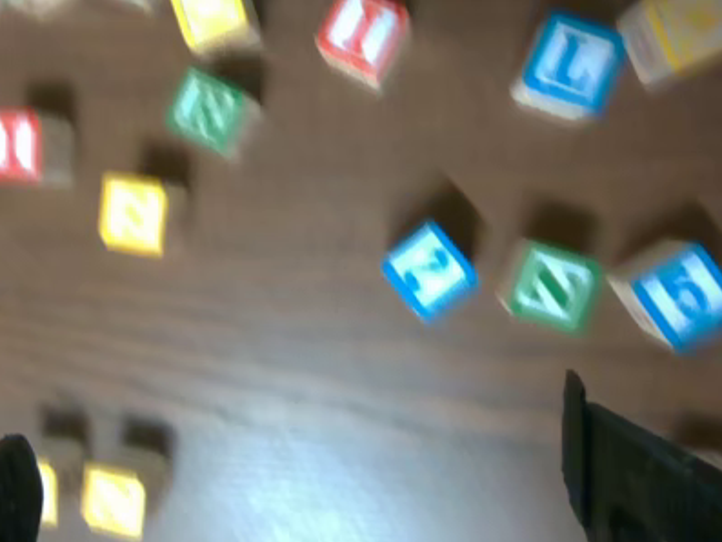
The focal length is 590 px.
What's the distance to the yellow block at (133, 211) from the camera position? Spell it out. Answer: Twenty-seven centimetres
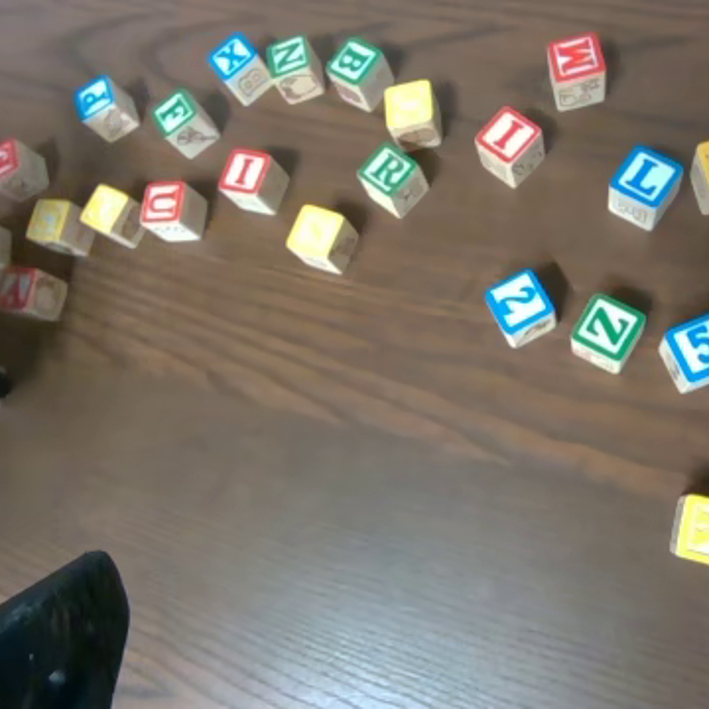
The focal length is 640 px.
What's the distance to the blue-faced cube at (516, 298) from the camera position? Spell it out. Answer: Thirty-five centimetres
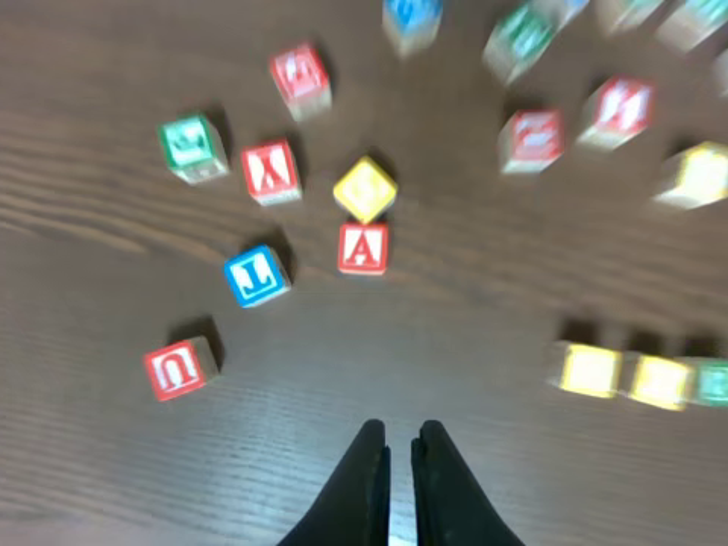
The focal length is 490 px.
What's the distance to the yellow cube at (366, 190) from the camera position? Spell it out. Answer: Thirty-one centimetres
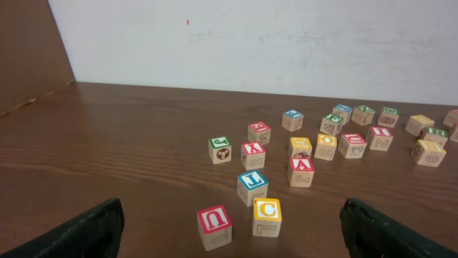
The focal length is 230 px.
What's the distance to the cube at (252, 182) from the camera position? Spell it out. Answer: Thirty centimetres
